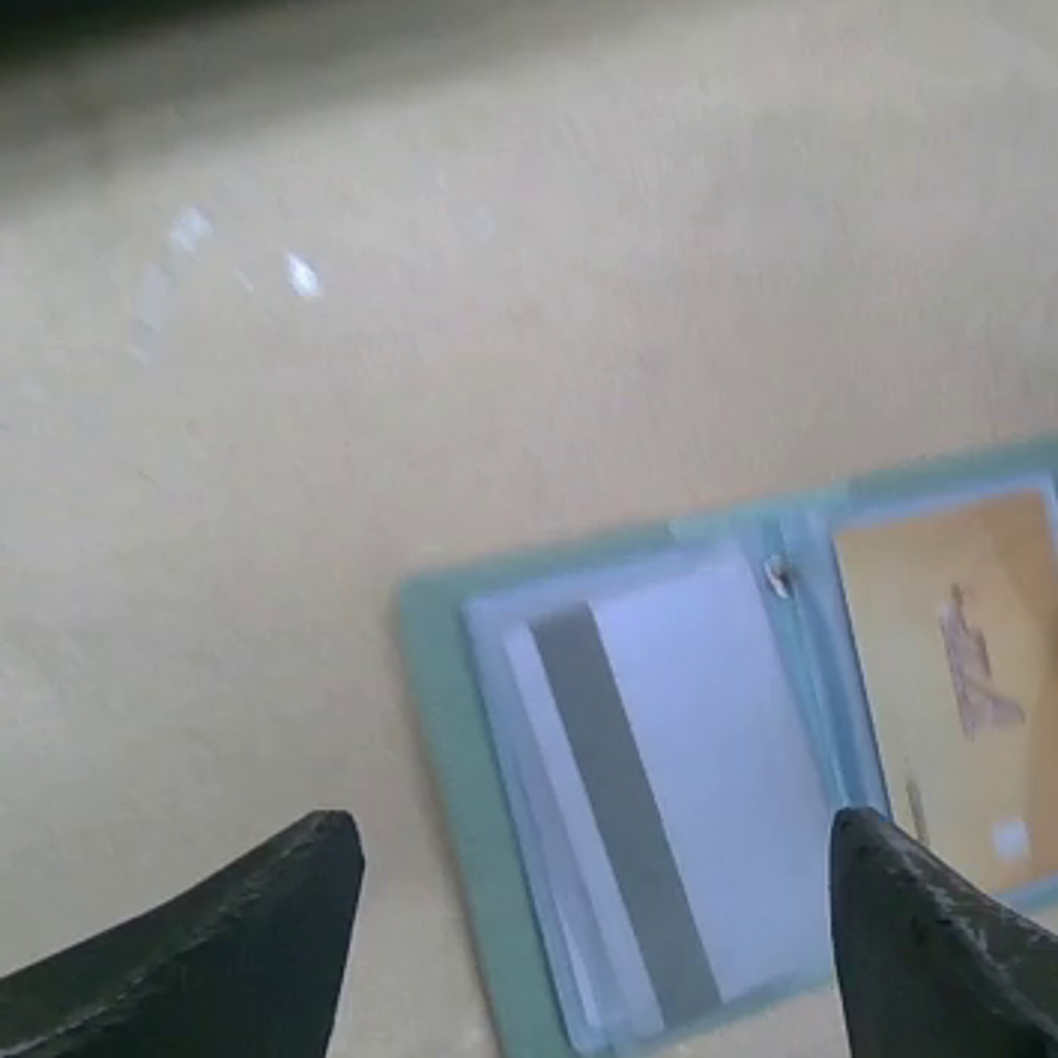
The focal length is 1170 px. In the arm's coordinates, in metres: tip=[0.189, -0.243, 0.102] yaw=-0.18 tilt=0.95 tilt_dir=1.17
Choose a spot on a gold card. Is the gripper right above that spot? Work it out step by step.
Gold card: at (987, 733)
Where the gripper would land: (481, 802)
Error right in the image ≈ 0.115 m
Error up in the image ≈ 0.015 m
Image right, in the arm's axes = (cos(yaw), sin(yaw)) = (cos(-0.18), sin(-0.18)) = (0.984, -0.179)
Image up, in the arm's axes = (-sin(yaw), cos(yaw)) = (0.179, 0.984)
Move = error right · image right + error up · image up = 0.115 · (0.984, -0.179) + 0.015 · (0.179, 0.984) = (0.116, -0.006) m
Goal = tip + move = (0.189, -0.243) + (0.116, -0.006) = (0.305, -0.249) m
Length of the move = √(0.116² + (-0.006)²) = 0.116 m
Lined up (within 0.02 m)? 0.116 ≥ 0.02, so no
